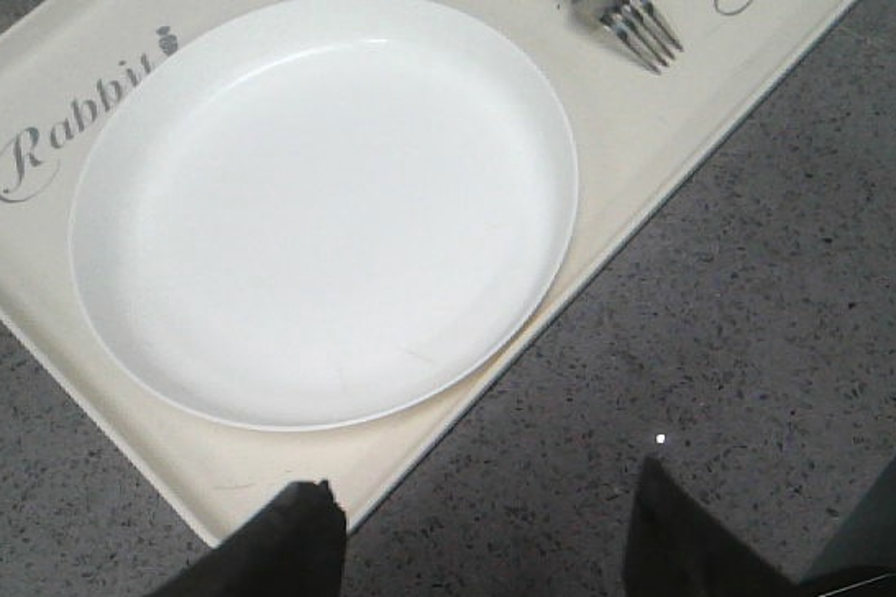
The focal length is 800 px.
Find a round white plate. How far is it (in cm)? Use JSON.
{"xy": [325, 209], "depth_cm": 30.7}
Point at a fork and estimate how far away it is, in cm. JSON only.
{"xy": [653, 53], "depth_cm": 32.1}
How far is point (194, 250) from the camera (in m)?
0.304
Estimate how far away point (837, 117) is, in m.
0.306
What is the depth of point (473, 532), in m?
0.256
